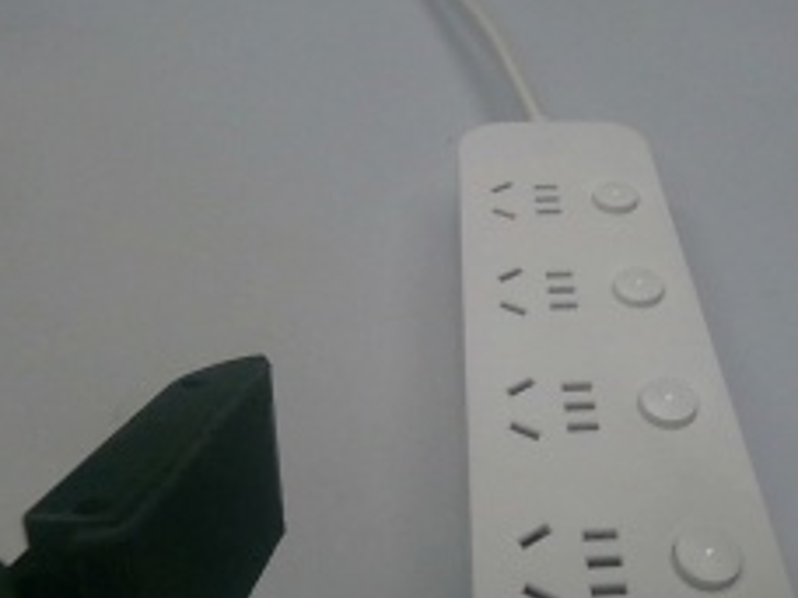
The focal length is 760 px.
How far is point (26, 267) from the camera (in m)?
0.264
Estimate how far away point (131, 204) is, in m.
0.288
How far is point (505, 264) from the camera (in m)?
0.223
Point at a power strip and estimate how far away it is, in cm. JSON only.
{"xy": [617, 417], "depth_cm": 18.7}
